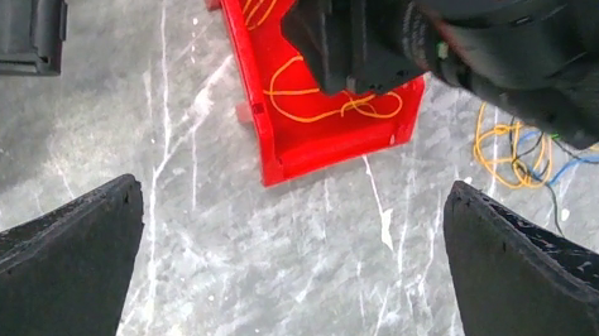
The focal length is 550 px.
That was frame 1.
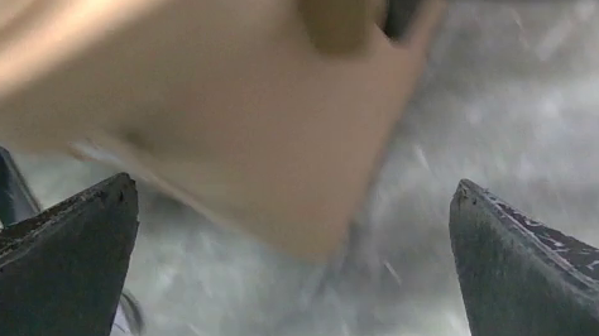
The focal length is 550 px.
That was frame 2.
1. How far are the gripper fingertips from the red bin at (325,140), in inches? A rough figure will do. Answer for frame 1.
10
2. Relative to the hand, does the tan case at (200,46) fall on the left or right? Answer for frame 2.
left
